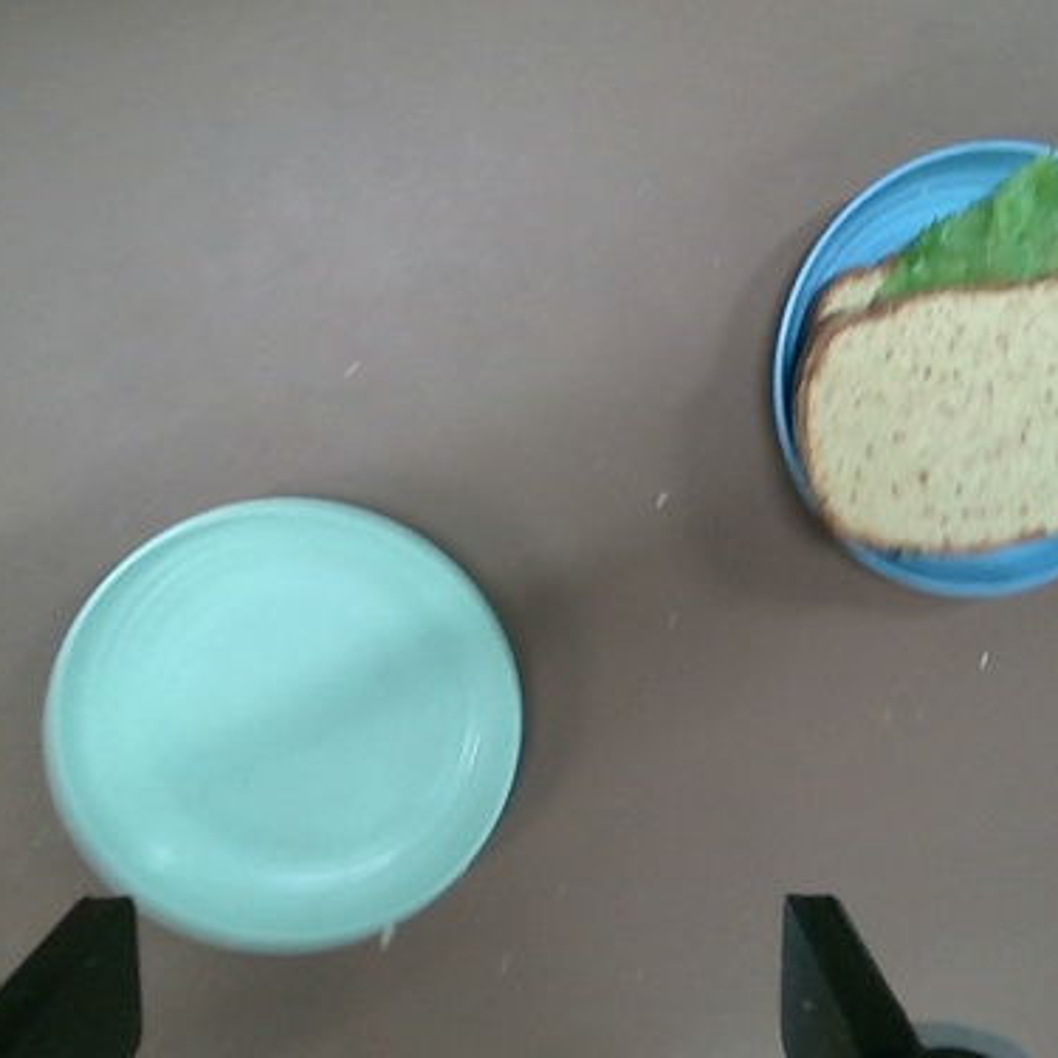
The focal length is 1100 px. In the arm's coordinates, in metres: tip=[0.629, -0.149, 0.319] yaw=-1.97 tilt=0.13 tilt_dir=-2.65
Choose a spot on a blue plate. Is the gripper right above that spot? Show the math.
Blue plate: at (935, 184)
Going straight down, the gripper lands at: (435, 522)
Gap right in the picture ≈ 0.226 m
Gap up in the picture ≈ 0.144 m
Picture right, in the arm's axes = (cos(yaw), sin(yaw)) = (cos(-1.97), sin(-1.97)) = (-0.389, -0.921)
Picture up, in the arm's axes = (-sin(yaw), cos(yaw)) = (0.921, -0.389)
Move = gap right · picture right + gap up · picture up = 0.226 · (-0.389, -0.921) + 0.144 · (0.921, -0.389) = (0.045, -0.264) m
Goal = tip + move = (0.629, -0.149) + (0.045, -0.264) = (0.674, -0.413) m
Length of the move = √(0.045² + (-0.264)²) = 0.268 m
Lined up (within 0.02 m)? 0.268 ≥ 0.02, so no
